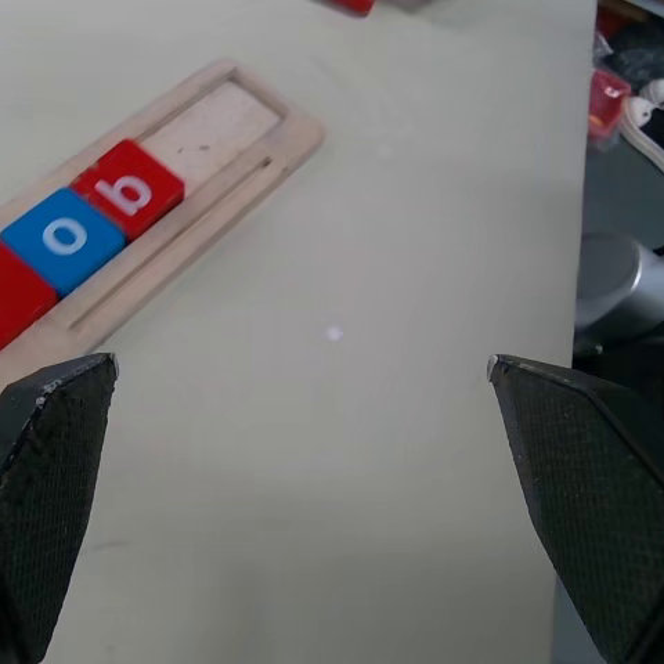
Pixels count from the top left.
<question>gripper aperture needed for the blue block at (62, 238) (cm)? Roughly is fine.</question>
<answer>3 centimeters</answer>
<question>How much distance lies between the blue block at (62, 238) and the wooden tray at (222, 130), point to point (cm)? Roughly is fine.</question>
<answer>8 centimeters</answer>
<question>Which of these is closer to the viewer: the wooden tray at (222, 130) or the blue block at (62, 238)?</question>
<answer>the blue block</answer>
